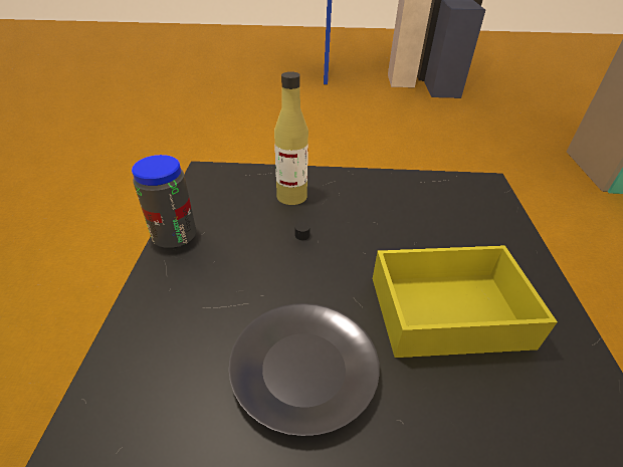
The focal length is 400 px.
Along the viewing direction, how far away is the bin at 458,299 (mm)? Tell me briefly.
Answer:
The bin at 458,299 sits about 586 mm away.
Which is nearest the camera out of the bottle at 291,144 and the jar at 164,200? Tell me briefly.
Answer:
The jar is closer.
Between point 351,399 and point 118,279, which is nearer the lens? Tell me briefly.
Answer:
Point 351,399 is the nearer one.
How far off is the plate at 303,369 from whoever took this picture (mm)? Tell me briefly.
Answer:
Its depth is about 488 mm.
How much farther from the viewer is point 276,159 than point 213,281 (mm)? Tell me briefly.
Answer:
by 119 mm
